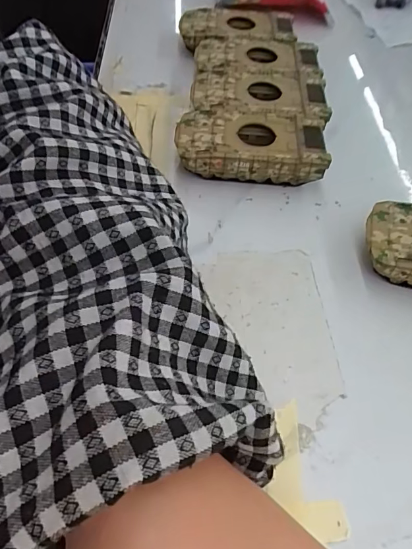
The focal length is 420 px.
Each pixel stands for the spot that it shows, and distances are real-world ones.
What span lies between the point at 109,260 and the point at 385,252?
15.4 cm

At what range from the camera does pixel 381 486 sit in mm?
185

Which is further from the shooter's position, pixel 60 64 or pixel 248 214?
pixel 248 214

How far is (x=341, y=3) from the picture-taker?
441 mm

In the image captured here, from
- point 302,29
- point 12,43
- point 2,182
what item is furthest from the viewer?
point 302,29

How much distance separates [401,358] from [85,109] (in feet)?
0.668

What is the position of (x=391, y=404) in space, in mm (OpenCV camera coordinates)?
(90, 63, 205)

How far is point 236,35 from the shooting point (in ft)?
1.137

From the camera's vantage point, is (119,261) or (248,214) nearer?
(119,261)

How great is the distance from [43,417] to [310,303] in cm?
16.1

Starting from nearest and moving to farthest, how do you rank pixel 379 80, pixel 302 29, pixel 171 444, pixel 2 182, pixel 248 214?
pixel 171 444
pixel 2 182
pixel 248 214
pixel 302 29
pixel 379 80

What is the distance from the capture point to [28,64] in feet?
0.688

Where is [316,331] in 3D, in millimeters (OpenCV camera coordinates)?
(58, 30, 225)

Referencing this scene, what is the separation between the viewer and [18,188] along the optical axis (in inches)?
6.82

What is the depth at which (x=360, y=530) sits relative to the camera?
17.4 centimetres

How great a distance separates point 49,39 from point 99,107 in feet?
0.157

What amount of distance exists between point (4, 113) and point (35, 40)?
55 millimetres

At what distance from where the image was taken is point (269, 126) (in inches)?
11.27

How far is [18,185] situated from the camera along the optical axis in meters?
0.172

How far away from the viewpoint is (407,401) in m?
0.206

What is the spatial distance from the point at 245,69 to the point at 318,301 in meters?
0.191

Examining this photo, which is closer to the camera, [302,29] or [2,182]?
[2,182]

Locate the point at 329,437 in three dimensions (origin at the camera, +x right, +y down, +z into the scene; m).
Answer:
(0.056, 0.074, 0.194)
